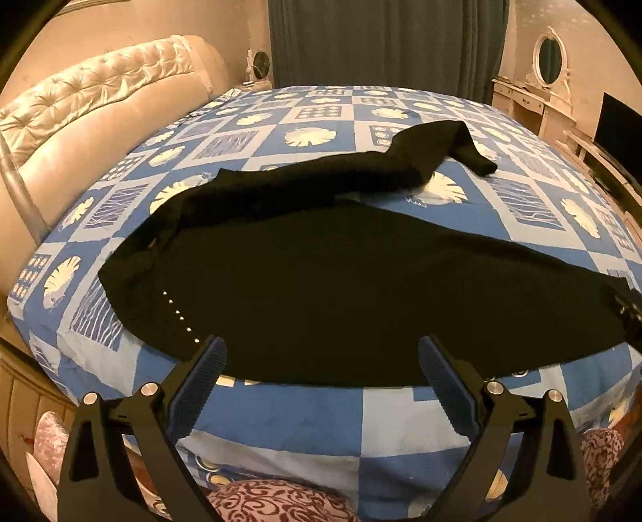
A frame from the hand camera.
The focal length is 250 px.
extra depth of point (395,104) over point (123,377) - 60 centimeters.
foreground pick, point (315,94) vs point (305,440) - Point (305,440).
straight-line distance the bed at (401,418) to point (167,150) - 84 centimeters.
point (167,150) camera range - 60 centimeters.
